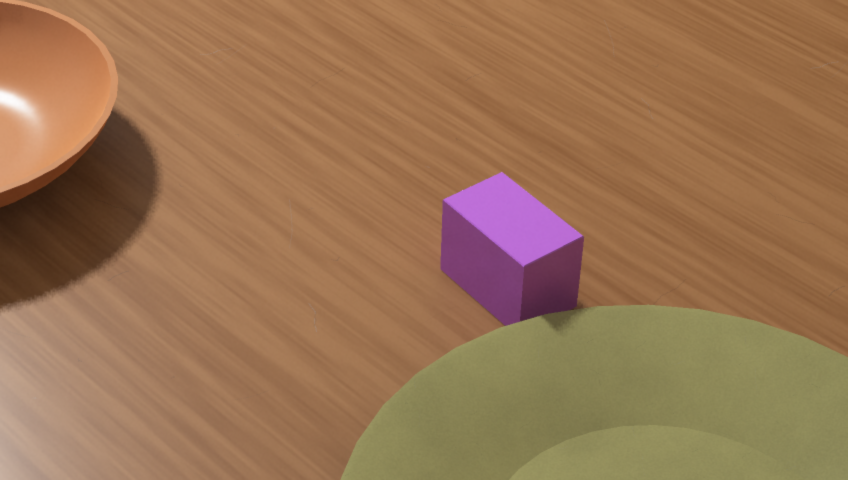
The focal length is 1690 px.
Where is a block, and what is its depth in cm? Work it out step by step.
Position in the image: (510, 251)
Endpoints: (443, 201), (576, 306)
Size in the image = sqrt((576 - 443)^2 + (306 - 201)^2) = 169 px
Real size ≈ 6.5 cm
Depth = focal length * real size / size in the image = 1690 * 6.5 / 169 = 65.0 cm
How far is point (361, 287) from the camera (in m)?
0.650
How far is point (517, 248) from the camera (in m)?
0.615
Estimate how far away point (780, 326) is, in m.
0.639
